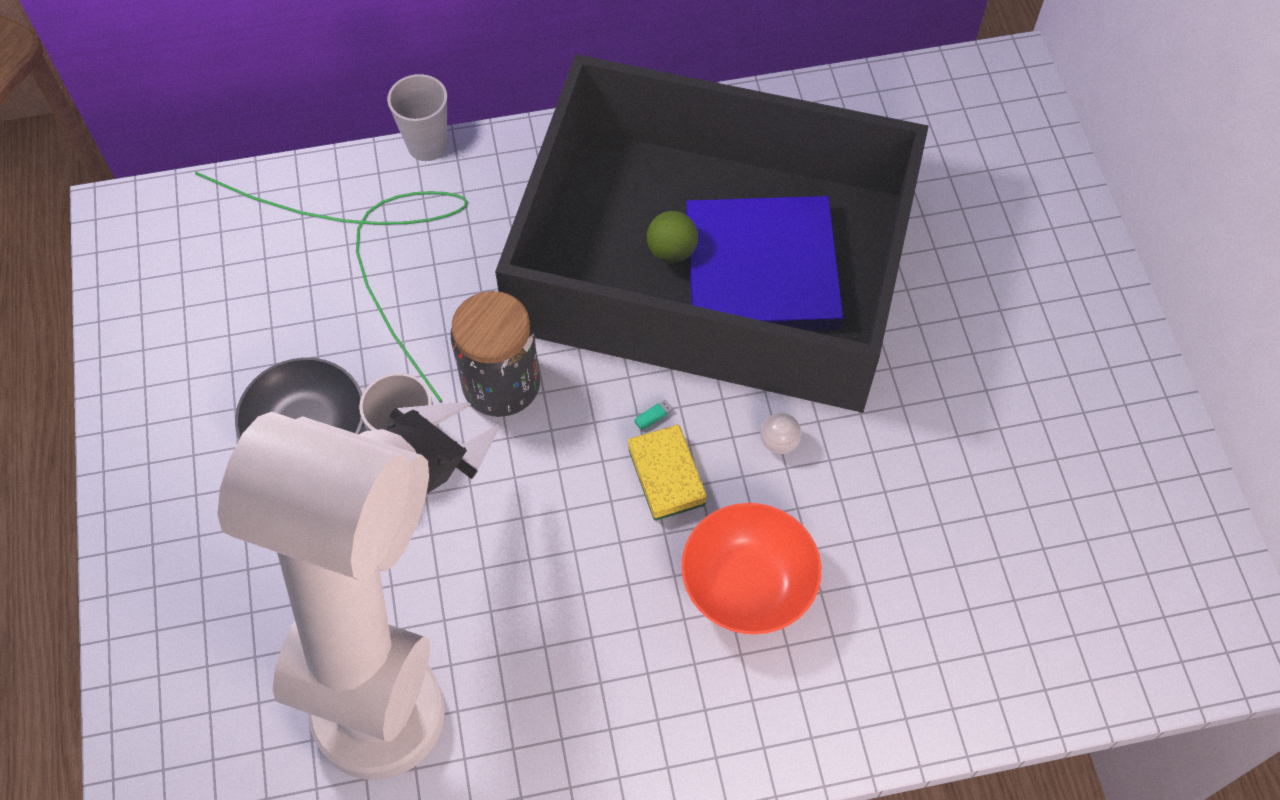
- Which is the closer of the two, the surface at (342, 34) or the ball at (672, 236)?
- The nearer one is the ball at (672, 236).
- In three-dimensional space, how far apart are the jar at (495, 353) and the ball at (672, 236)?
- That's roughly 0.26 m.
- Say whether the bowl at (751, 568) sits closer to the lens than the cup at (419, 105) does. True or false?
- true
